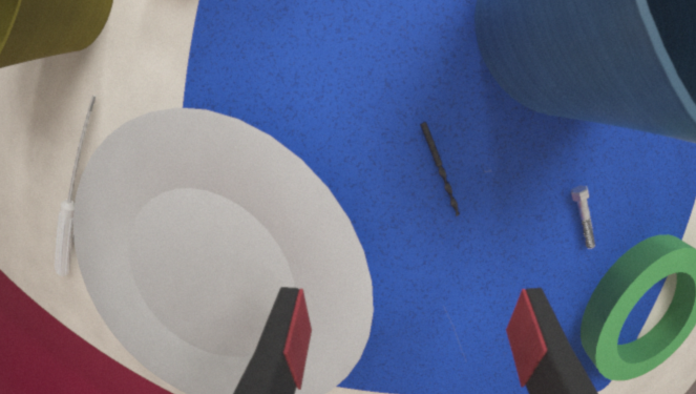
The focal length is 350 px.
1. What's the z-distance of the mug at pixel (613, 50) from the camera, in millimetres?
58mm.
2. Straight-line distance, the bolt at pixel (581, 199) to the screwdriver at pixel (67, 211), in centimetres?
32.0cm.
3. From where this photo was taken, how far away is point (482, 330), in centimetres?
19.4cm.
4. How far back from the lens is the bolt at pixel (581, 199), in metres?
0.156m.
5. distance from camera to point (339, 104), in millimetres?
165mm.
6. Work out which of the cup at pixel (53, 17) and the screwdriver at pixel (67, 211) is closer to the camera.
The cup.
